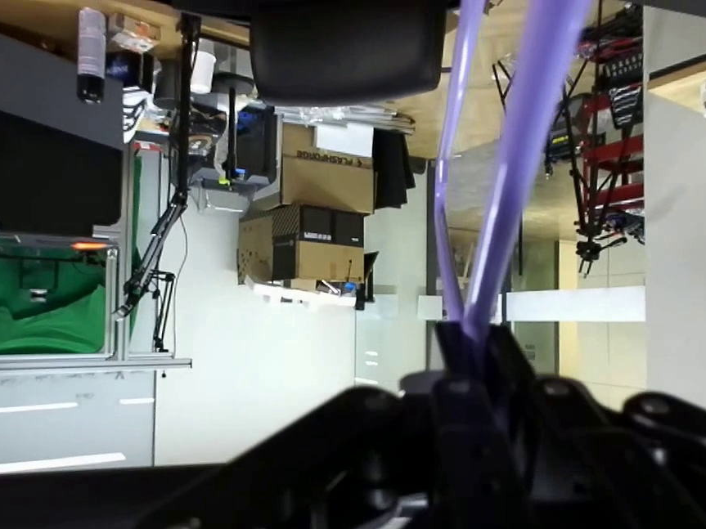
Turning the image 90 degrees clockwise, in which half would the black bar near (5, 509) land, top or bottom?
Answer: top
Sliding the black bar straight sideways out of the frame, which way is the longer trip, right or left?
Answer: right
